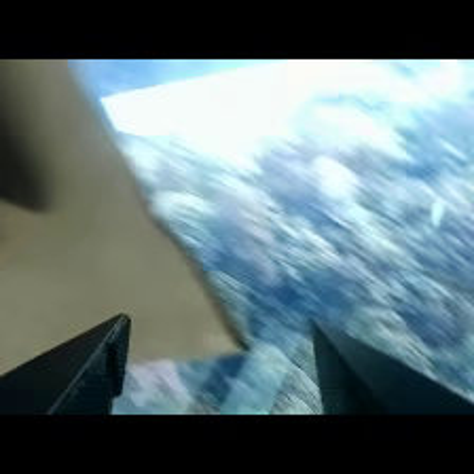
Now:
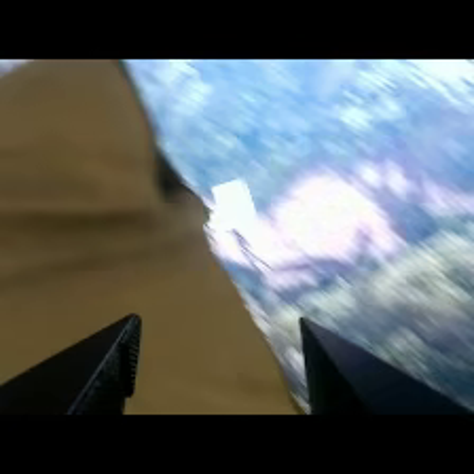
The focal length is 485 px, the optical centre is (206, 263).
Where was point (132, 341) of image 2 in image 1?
on the gripper
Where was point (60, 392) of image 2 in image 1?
on the gripper
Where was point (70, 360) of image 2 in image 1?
on the gripper
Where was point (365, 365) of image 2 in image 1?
on the gripper
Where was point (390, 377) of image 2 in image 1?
on the gripper
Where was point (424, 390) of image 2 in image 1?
on the gripper
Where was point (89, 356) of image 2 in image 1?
on the gripper
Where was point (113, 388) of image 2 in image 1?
on the gripper
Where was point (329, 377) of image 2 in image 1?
on the gripper
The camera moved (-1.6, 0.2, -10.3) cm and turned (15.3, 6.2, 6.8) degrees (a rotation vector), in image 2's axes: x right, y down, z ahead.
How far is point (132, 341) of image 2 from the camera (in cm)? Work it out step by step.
Match in image 1: it moves with the camera, so can't triangulate
Depth ≈ 15.0 cm
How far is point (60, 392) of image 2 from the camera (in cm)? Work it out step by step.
Match in image 1: it moves with the camera, so can't triangulate
Depth ≈ 10.3 cm
